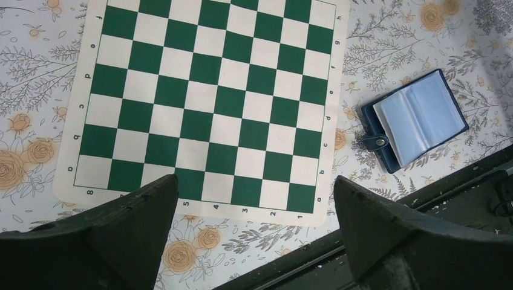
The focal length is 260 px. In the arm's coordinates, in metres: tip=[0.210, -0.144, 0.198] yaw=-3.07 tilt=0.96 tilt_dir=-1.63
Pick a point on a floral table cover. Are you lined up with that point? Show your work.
Floral table cover: at (414, 36)
Going straight down, the gripper lands at: (229, 173)
Offset right in the picture ≈ 0.276 m
Offset up in the picture ≈ 0.207 m
Picture right, in the arm's axes = (cos(yaw), sin(yaw)) = (cos(-3.07), sin(-3.07)) = (-0.997, -0.072)
Picture up, in the arm's axes = (-sin(yaw), cos(yaw)) = (0.072, -0.997)
Move = offset right × picture right + offset up × picture up = 0.276 × (-0.997, -0.072) + 0.207 × (0.072, -0.997) = (-0.260, -0.226) m
New position = tip + move = (0.210, -0.144) + (-0.260, -0.226) = (-0.050, -0.370) m
Length of the move = √((-0.260)² + (-0.226)²) = 0.344 m
Lined up (within 0.02 m)? 0.344 ≥ 0.02, so no
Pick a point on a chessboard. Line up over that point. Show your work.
Chessboard: at (204, 101)
Going straight down, the gripper lands at: (229, 173)
Offset right in the picture ≈ -0.034 m
Offset up in the picture ≈ 0.092 m
Picture right, in the arm's axes = (cos(yaw), sin(yaw)) = (cos(-3.07), sin(-3.07)) = (-0.997, -0.072)
Picture up, in the arm's axes = (-sin(yaw), cos(yaw)) = (0.072, -0.997)
Move = offset right × picture right + offset up × picture up = -0.034 × (-0.997, -0.072) + 0.092 × (0.072, -0.997) = (0.041, -0.089) m
New position = tip + move = (0.210, -0.144) + (0.041, -0.089) = (0.251, -0.233) m
Length of the move = √(0.041² + (-0.089)²) = 0.098 m
Lined up before the move (within 0.02 m)? 0.098 ≥ 0.02, so no
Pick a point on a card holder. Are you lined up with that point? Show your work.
Card holder: at (414, 118)
Going straight down, the gripper lands at: (229, 173)
Offset right in the picture ≈ 0.260 m
Offset up in the picture ≈ 0.079 m
Picture right, in the arm's axes = (cos(yaw), sin(yaw)) = (cos(-3.07), sin(-3.07)) = (-0.997, -0.072)
Picture up, in the arm's axes = (-sin(yaw), cos(yaw)) = (0.072, -0.997)
Move = offset right × picture right + offset up × picture up = 0.260 × (-0.997, -0.072) + 0.079 × (0.072, -0.997) = (-0.254, -0.097) m
New position = tip + move = (0.210, -0.144) + (-0.254, -0.097) = (-0.044, -0.241) m
Length of the move = √((-0.254)² + (-0.097)²) = 0.272 m
Lined up (within 0.02 m)? 0.272 ≥ 0.02, so no
